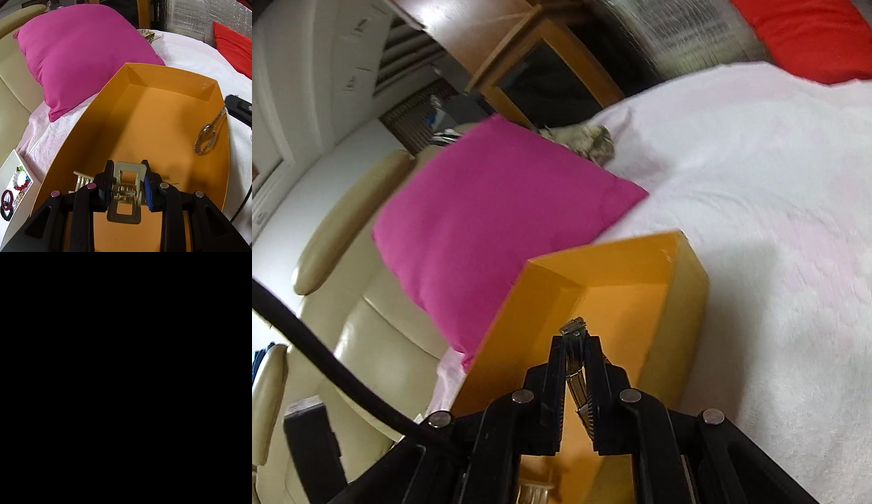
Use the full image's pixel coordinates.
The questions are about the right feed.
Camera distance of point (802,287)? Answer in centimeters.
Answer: 13.3
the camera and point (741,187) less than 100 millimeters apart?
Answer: no
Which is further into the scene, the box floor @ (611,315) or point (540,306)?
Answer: point (540,306)
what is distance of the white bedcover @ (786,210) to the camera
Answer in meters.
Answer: 0.179
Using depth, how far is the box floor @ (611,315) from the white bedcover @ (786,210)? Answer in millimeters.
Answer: 198
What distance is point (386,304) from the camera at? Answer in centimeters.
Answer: 43.6
